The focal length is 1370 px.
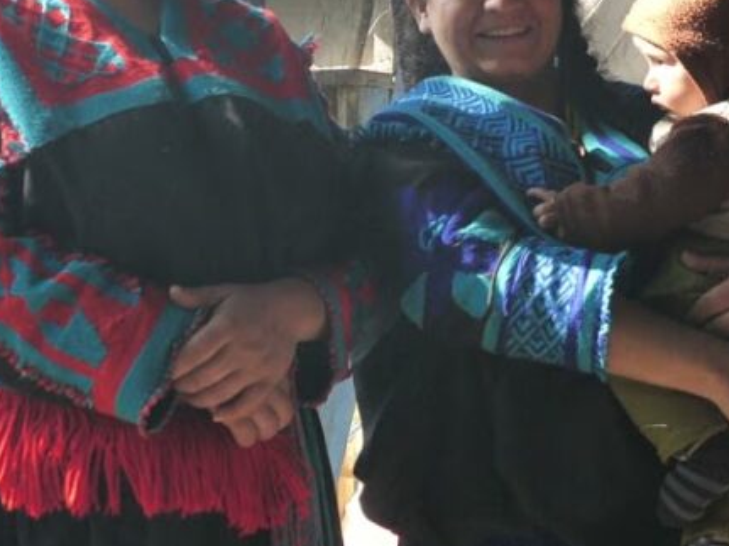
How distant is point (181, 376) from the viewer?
1.34m

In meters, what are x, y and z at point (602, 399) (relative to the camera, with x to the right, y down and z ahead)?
(0.27, 0.14, 1.56)

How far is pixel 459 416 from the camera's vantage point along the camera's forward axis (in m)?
1.62

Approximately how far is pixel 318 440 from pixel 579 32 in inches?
24.3

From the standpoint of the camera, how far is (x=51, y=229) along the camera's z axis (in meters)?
1.38

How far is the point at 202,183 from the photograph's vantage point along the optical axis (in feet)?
4.71

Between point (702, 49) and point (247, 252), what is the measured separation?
0.57 m

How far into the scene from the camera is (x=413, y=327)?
1.64 m

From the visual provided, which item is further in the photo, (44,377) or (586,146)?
(586,146)

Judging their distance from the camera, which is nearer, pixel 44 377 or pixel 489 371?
pixel 44 377

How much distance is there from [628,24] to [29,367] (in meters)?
0.80

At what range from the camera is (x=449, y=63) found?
1683mm

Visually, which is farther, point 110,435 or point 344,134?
point 344,134

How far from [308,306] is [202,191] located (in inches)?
6.4

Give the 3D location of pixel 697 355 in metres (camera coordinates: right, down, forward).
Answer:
(0.36, 0.09, 1.48)

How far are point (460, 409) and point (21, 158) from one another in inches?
23.3

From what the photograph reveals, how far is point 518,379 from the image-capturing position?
1572mm

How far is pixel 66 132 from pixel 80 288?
0.16 m

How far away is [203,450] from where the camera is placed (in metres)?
1.43

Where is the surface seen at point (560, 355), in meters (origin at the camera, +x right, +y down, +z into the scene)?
(0.21, 0.09, 1.49)

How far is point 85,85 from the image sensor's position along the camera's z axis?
1.39 meters
